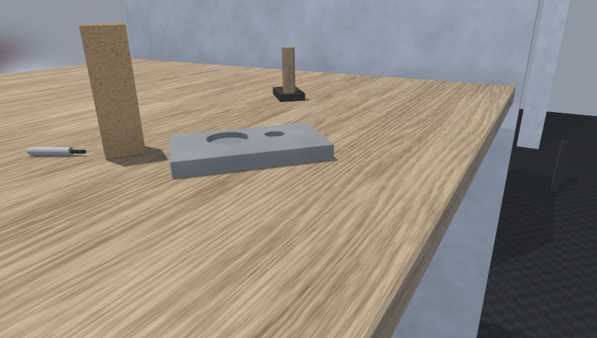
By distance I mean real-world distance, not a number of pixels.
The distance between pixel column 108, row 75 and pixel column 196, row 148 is 10 cm.
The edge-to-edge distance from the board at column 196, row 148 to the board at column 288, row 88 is 17 cm.
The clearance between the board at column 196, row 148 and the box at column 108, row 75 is 2 cm.
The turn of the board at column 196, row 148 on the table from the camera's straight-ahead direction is 74 degrees.
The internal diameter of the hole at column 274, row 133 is 2 cm.
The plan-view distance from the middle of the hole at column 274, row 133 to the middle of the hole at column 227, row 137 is 4 cm.
